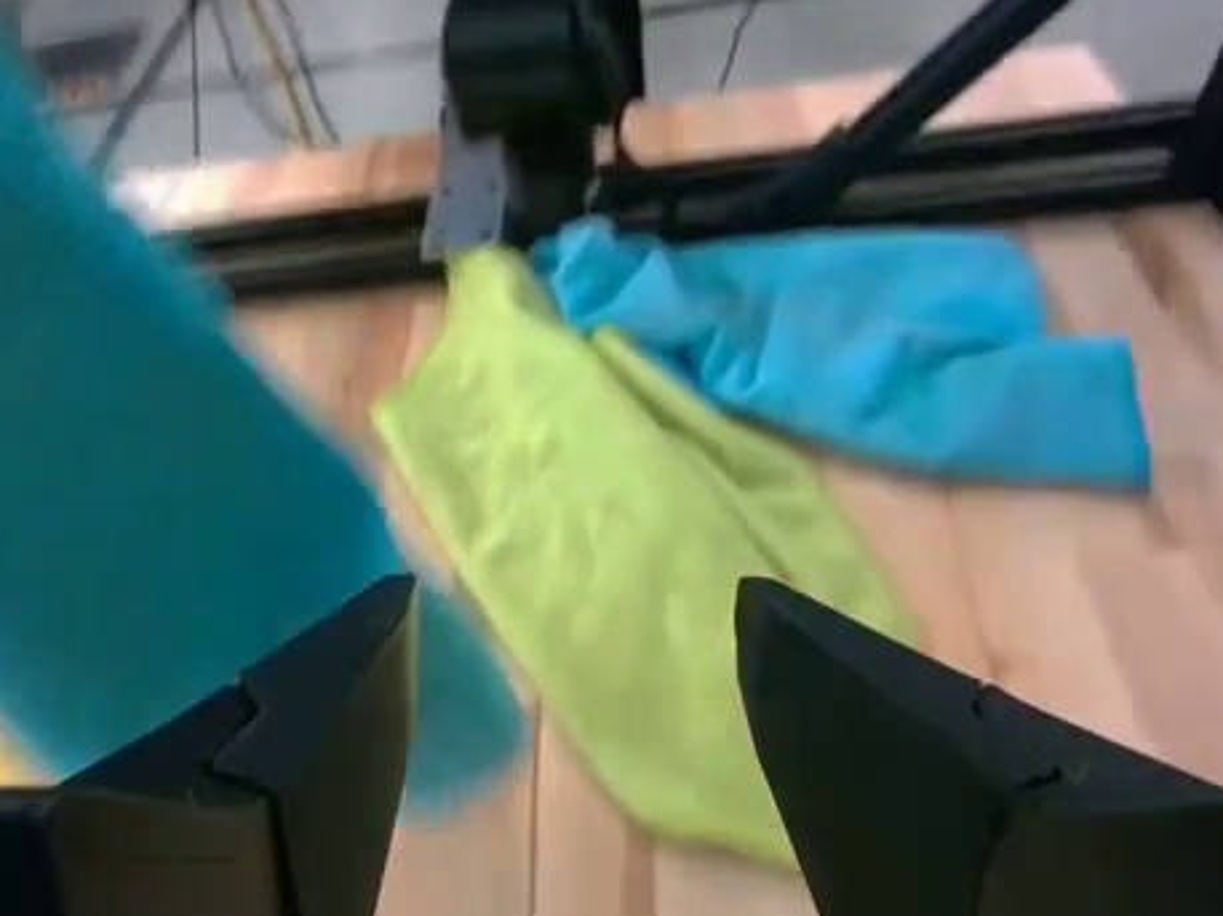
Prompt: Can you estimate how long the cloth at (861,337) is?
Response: 24.9 centimeters or so.

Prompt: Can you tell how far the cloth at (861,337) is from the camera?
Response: 42.5 centimeters.

